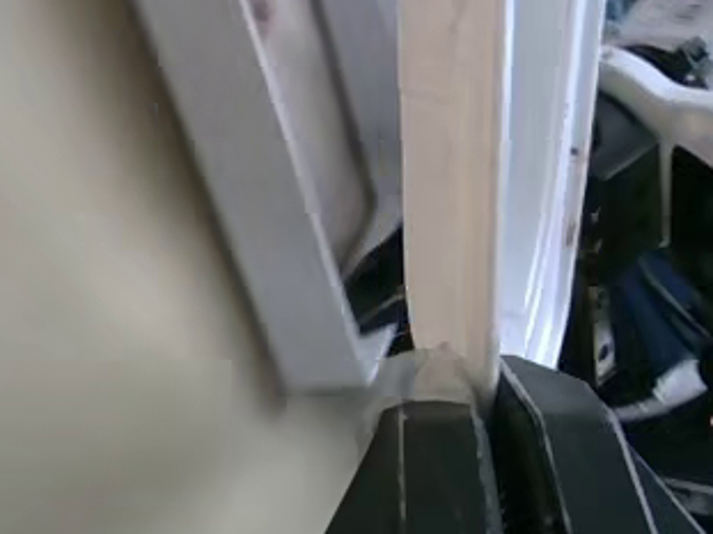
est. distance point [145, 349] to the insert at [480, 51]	10 cm
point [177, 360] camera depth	17 cm
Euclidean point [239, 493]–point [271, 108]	8 cm
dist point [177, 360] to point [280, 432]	4 cm
